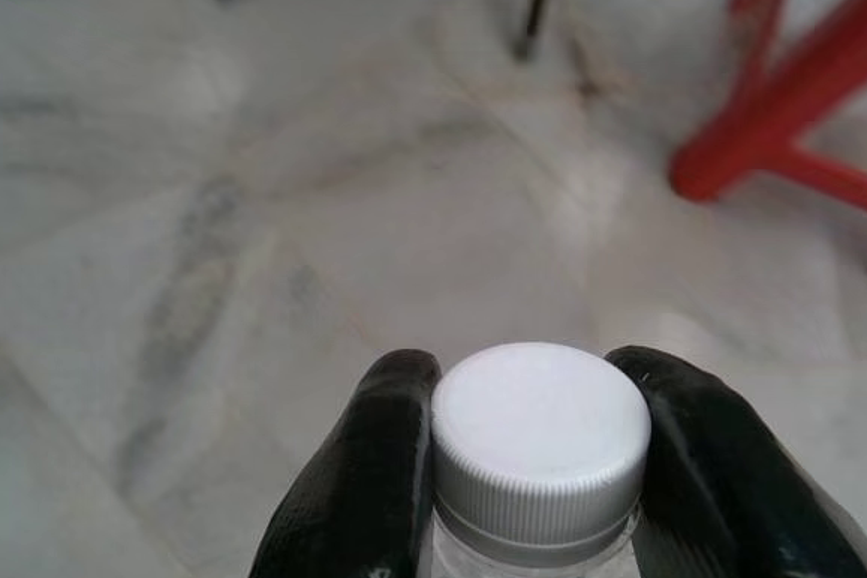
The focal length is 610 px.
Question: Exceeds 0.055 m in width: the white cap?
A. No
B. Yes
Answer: A.

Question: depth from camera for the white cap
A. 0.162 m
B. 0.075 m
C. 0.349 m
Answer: B.

